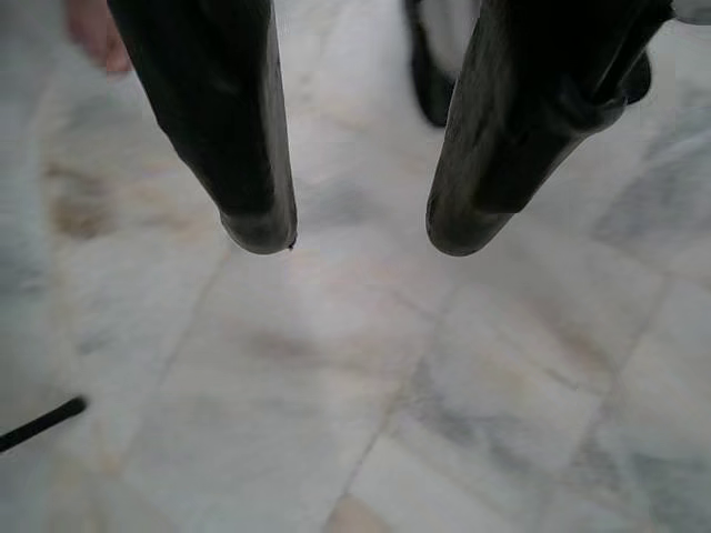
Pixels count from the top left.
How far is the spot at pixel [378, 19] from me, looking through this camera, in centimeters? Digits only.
56.3

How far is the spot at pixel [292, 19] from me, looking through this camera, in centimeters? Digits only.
56.8

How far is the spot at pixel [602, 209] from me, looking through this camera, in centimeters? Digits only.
58.5

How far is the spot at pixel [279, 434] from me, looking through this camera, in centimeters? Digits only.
62.6

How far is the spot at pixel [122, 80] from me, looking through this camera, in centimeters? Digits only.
65.5

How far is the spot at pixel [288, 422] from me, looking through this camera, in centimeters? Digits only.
62.4

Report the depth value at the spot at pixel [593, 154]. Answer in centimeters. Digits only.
57.6

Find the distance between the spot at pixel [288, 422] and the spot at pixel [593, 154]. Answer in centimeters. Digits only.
55.2

